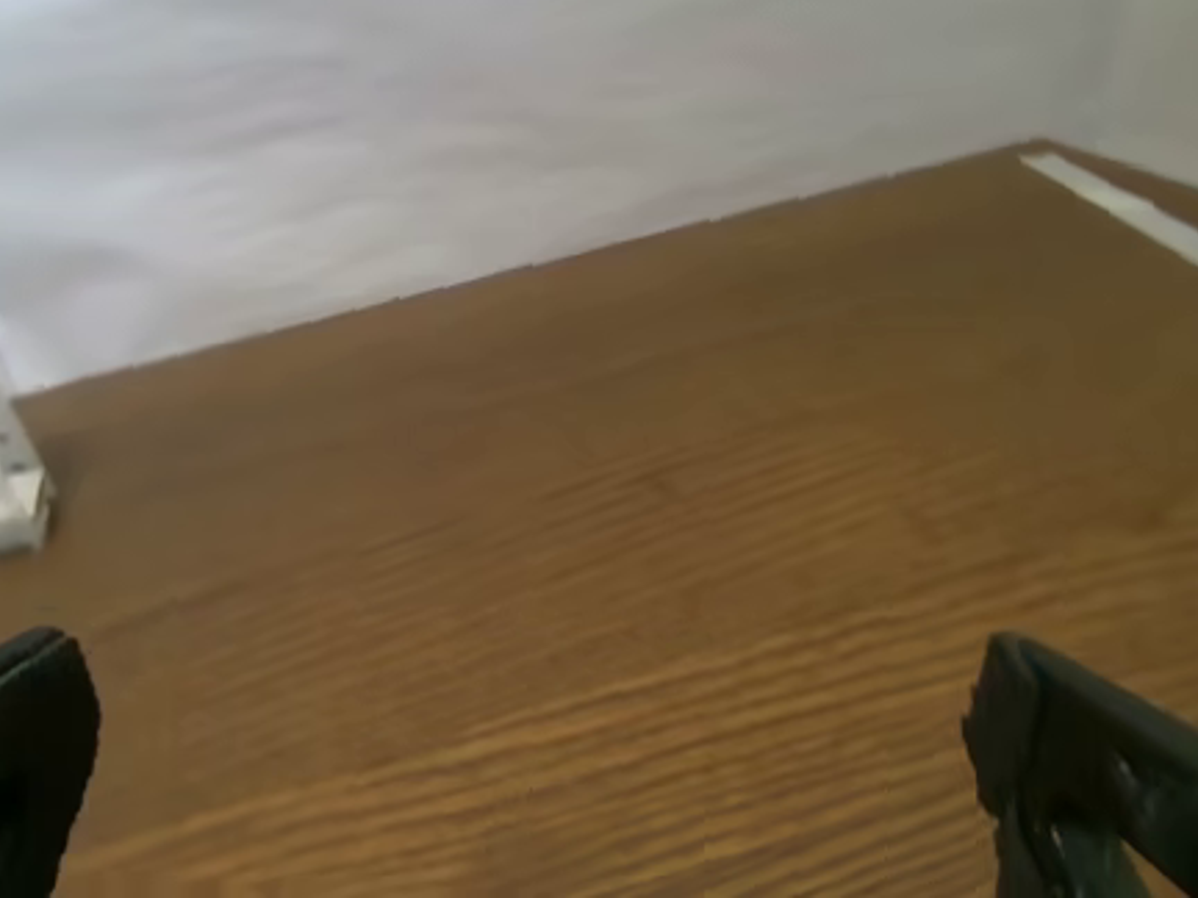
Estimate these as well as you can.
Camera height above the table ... 0.254 m
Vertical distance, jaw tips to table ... 0.176 m
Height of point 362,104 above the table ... 0.134 m
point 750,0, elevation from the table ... 0.145 m
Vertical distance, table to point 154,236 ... 0.083 m
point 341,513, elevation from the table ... 0.000 m
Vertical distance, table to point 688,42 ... 0.127 m
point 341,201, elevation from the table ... 0.077 m
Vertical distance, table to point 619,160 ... 0.060 m
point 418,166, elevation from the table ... 0.087 m
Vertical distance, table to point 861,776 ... 0.000 m
